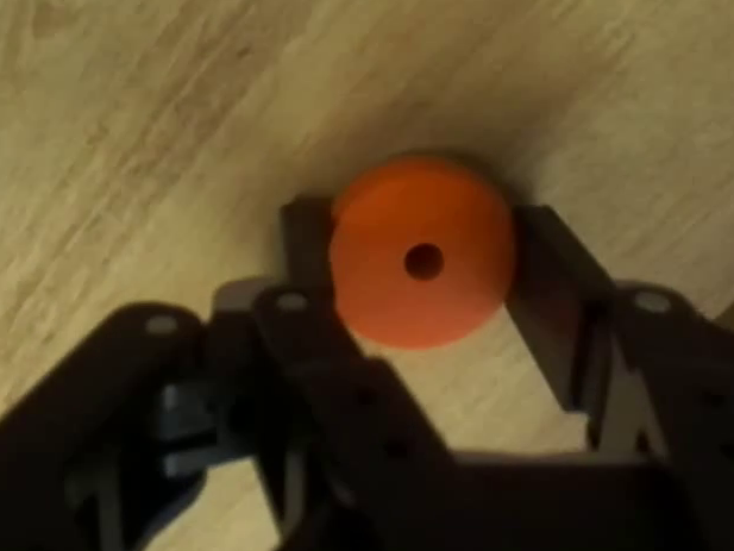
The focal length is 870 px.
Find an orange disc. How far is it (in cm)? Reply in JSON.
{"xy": [422, 306], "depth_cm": 16.0}
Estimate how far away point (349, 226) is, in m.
0.157
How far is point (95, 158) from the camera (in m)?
0.166
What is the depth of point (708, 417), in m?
0.093
